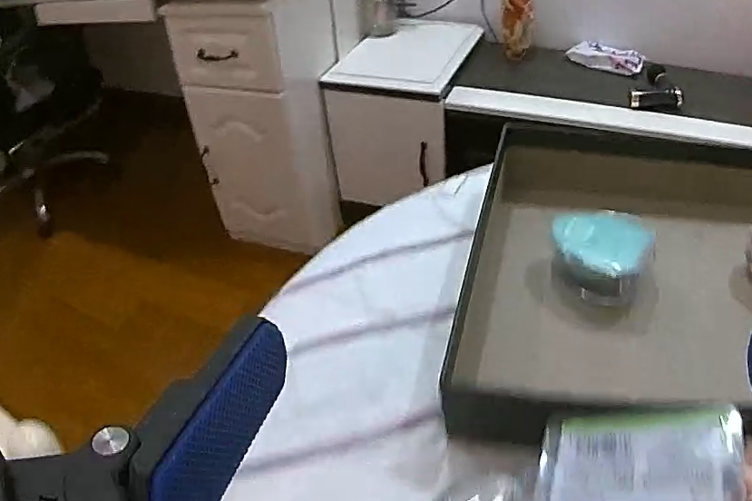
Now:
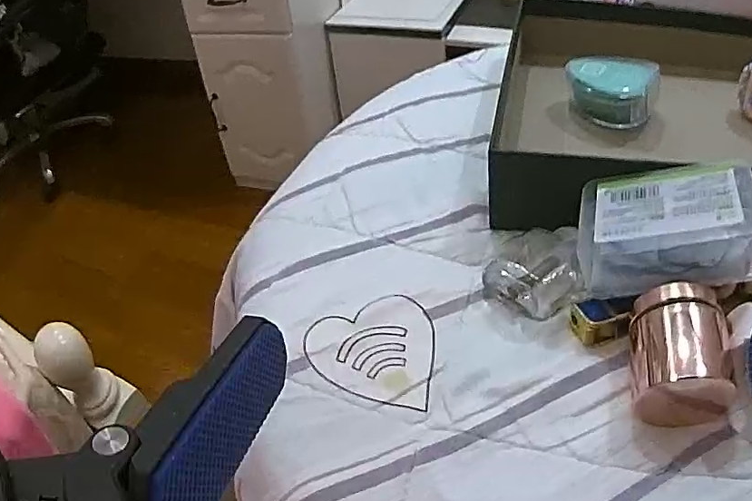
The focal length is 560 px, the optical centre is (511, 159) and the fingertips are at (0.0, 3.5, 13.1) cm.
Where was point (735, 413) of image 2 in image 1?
out of view
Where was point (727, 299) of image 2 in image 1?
out of view
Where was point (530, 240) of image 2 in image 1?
[489, 462]
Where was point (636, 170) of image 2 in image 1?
[608, 409]
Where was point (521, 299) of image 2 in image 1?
out of view
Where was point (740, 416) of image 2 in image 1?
out of view
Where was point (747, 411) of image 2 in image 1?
out of view
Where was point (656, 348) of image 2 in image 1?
out of view
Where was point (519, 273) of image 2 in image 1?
out of view
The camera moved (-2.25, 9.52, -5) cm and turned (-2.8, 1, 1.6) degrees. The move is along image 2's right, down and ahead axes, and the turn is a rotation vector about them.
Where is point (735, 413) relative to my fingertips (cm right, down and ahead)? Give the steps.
Same point in image 1: out of view, so can't triangulate
Depth by eye: about 21.4 cm
Right of the camera: about 9.9 cm
Down from the camera: about 11.2 cm
From the fingertips = (right, down, depth) - fingertips = (9.9, 11.2, 21.4) - (0.0, 3.5, 13.1) = (9.9, 7.7, 8.3) cm
Between the fingers? no
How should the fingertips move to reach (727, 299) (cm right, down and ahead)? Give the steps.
Same point in image 1: out of view, so can't triangulate
Depth by eye: about 26.4 cm
Right of the camera: about 11.0 cm
Down from the camera: about 7.1 cm
From the fingertips = (right, down, depth) - fingertips = (11.0, 7.1, 26.4) - (0.0, 3.5, 13.1) = (11.0, 3.6, 13.3) cm
Between the fingers? no
